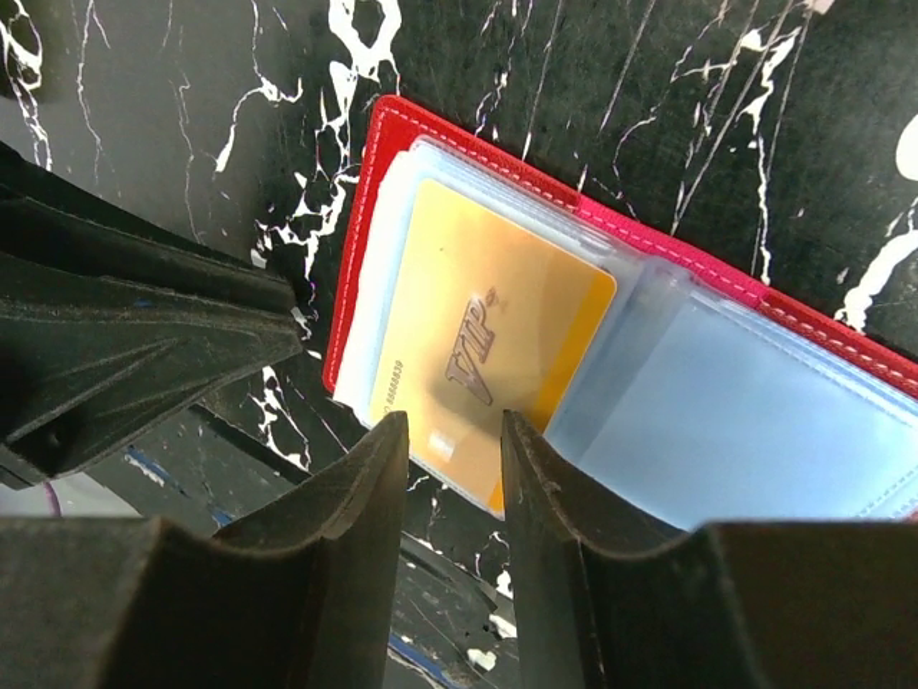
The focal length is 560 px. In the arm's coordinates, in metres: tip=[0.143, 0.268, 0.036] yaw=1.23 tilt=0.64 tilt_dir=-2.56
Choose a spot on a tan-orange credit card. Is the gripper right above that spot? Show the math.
Tan-orange credit card: pixel (498, 312)
Spot straight below the gripper: (473, 406)
Error right in the image ≈ 0.006 m
Error up in the image ≈ 0.030 m
Image right, in the arm's axes = (cos(yaw), sin(yaw)) = (cos(1.23), sin(1.23)) = (0.334, 0.942)
Image up, in the arm's axes = (-sin(yaw), cos(yaw)) = (-0.942, 0.334)
Move = error right × image right + error up × image up = 0.006 × (0.334, 0.942) + 0.030 × (-0.942, 0.334) = (-0.026, 0.016) m
Target = tip + move = (0.143, 0.268) + (-0.026, 0.016) = (0.117, 0.284) m
Length of the move = √((-0.026)² + 0.016²) = 0.031 m
Lined up (within 0.02 m)? 0.031 ≥ 0.02, so no
